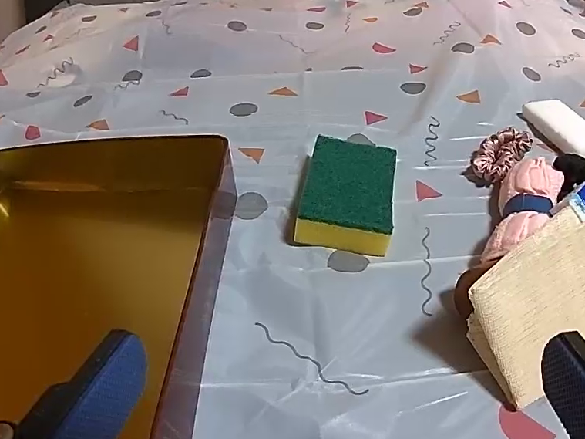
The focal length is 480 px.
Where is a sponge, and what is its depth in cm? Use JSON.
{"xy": [345, 194], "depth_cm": 35.2}
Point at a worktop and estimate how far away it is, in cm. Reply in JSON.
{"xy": [347, 428], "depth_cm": 23.5}
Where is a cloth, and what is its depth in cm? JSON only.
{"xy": [556, 289], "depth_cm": 24.9}
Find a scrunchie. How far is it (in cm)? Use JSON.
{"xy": [502, 150], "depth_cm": 43.3}
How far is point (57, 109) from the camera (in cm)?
51.0
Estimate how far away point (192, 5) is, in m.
0.821
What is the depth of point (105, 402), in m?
0.085
